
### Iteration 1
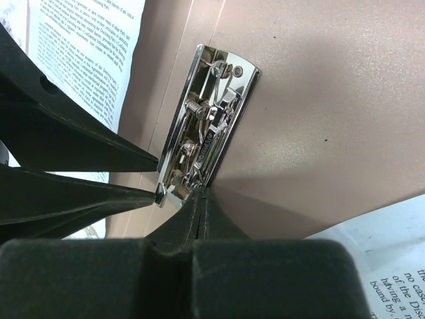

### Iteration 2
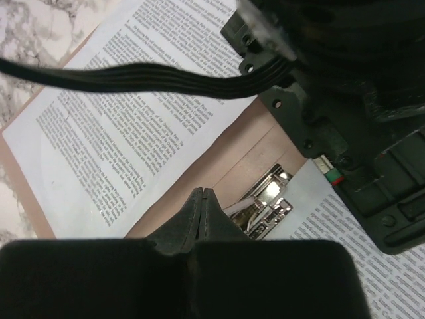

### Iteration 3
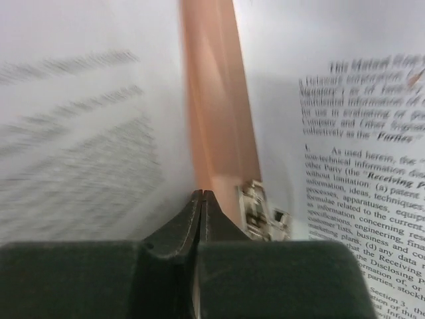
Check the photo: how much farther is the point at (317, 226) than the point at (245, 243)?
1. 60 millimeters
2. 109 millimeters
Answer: 2
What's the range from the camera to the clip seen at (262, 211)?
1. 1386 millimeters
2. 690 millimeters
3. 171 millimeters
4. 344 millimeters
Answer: 3
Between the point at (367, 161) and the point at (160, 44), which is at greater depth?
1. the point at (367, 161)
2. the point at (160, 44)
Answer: 2
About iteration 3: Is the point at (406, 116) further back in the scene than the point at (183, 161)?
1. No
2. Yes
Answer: 1
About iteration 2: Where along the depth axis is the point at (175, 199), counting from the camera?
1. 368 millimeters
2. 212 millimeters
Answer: 2
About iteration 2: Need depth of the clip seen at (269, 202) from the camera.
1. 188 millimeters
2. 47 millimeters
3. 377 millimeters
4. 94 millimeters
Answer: 1
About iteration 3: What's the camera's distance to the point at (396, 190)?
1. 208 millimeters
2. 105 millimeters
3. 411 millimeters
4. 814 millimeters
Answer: 2
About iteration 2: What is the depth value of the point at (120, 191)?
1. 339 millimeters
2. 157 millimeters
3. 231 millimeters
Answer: 3
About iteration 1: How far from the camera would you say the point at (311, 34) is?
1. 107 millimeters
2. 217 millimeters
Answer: 1
